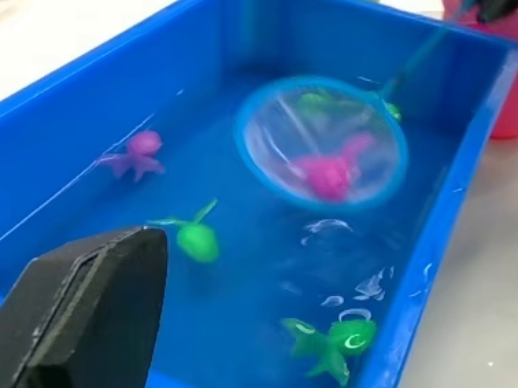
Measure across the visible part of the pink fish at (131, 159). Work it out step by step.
Physical span ≈ 2.2 cm
Opposite edges: (126, 143), (138, 180)
Span in pixels = √((138 − 126)² + (180 − 143)²) = 39 px
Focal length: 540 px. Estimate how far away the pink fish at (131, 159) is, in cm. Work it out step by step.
Depth = focal length × physical span ÷ span in pixels = 540 × 2.2 ÷ 39 = 30.5 cm
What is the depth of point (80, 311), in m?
0.062
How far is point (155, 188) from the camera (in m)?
0.283
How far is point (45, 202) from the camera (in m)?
0.254
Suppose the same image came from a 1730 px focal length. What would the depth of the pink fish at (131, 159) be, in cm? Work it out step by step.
Depth = focal length × physical span ÷ span in pixels = 1730 × 2.2 ÷ 39 = 97.6 cm
